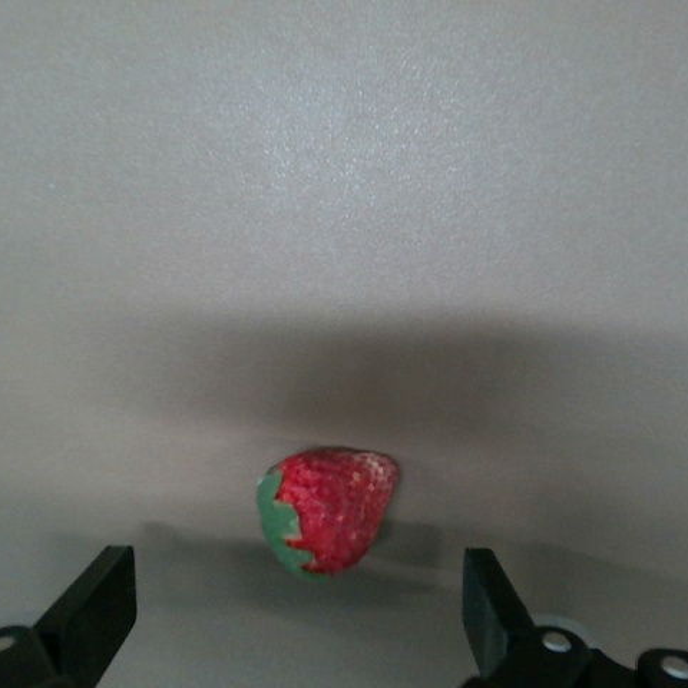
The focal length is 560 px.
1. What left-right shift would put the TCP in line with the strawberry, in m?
right: 0.007m
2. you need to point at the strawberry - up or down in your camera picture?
up
